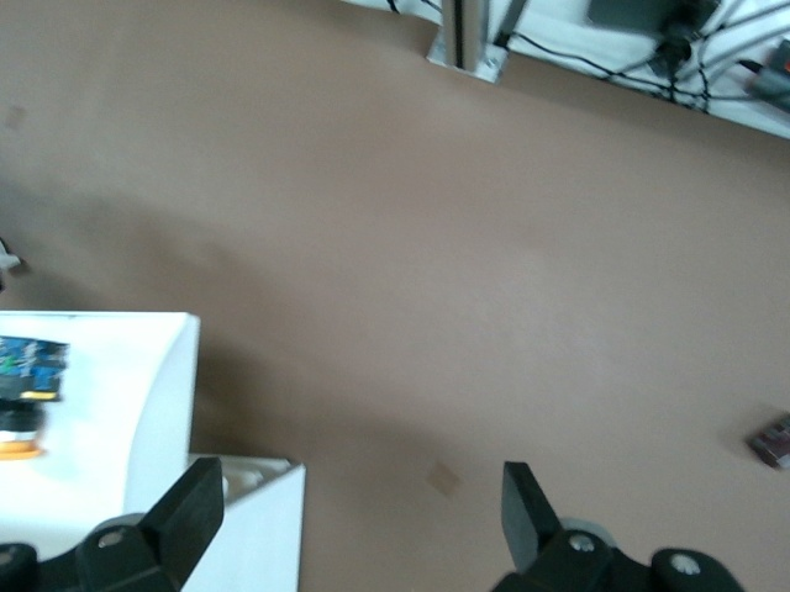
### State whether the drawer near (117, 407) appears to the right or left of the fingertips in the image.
left

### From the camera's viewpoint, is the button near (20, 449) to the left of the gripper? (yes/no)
yes

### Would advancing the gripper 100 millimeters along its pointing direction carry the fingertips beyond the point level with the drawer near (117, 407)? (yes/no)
no

